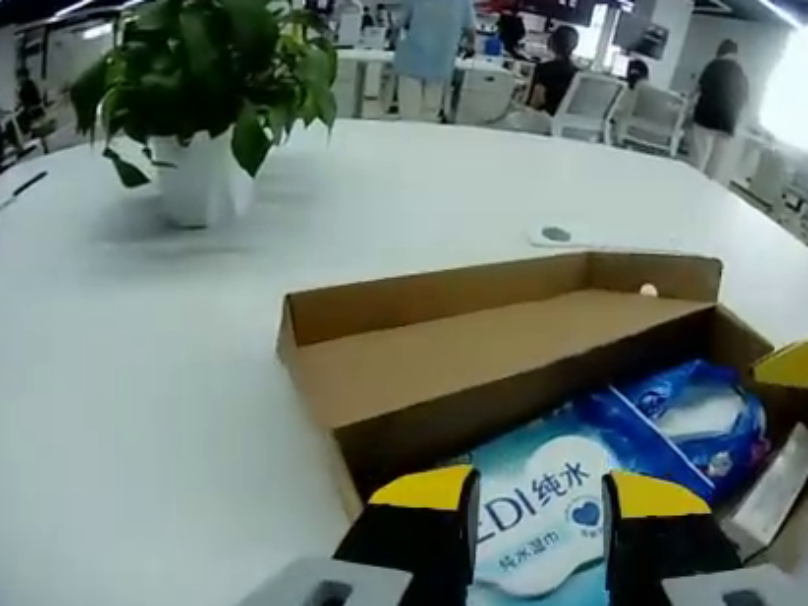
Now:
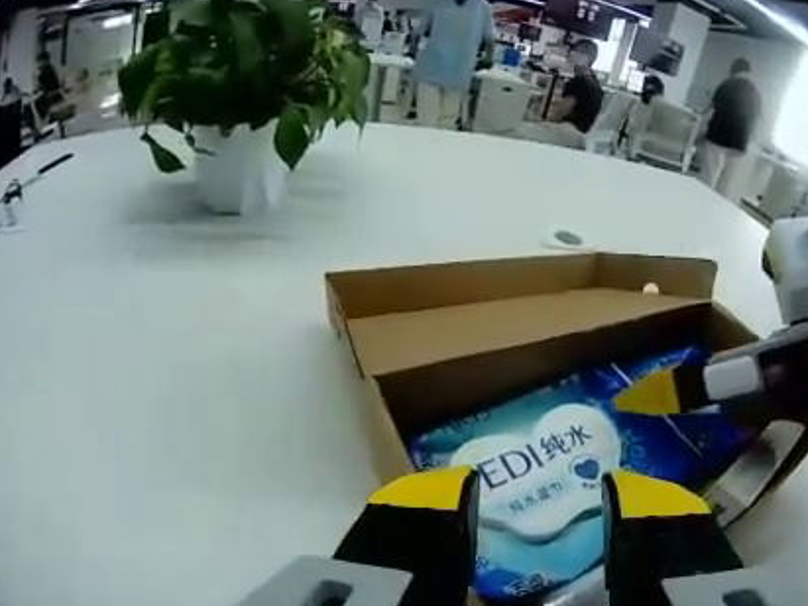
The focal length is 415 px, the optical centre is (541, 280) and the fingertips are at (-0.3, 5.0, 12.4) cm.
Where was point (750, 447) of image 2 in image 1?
[766, 473]
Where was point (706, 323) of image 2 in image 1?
[712, 331]
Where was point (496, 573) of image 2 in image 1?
out of view
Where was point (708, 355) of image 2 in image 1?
[720, 366]
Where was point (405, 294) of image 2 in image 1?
[375, 311]
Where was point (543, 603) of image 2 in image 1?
out of view
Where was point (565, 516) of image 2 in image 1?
[563, 569]
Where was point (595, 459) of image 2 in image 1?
[596, 502]
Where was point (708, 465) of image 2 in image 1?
[719, 496]
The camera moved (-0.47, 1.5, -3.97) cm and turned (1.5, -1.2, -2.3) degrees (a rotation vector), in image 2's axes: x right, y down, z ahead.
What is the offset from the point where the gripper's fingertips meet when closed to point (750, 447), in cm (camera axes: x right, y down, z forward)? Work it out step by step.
Same point in image 1: (766, 473)
Lens distortion: too large to triangulate
Depth ≈ 24.0 cm
Right of the camera ≈ 14.1 cm
Down from the camera ≈ 11.3 cm
From the fingertips = (right, down, depth) - fingertips = (14.1, 11.3, 24.0) - (-0.3, 5.0, 12.4) = (14.4, 6.3, 11.6) cm
Between the fingers? no
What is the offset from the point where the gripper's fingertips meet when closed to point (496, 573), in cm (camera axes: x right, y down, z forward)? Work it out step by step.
Same point in image 1: out of view, so can't triangulate
Depth ≈ 16.5 cm
Right of the camera ≈ -2.2 cm
Down from the camera ≈ 14.3 cm
From the fingertips = (right, down, depth) - fingertips = (-2.2, 14.3, 16.5) - (-0.3, 5.0, 12.4) = (-1.9, 9.3, 4.1) cm
Between the fingers? no
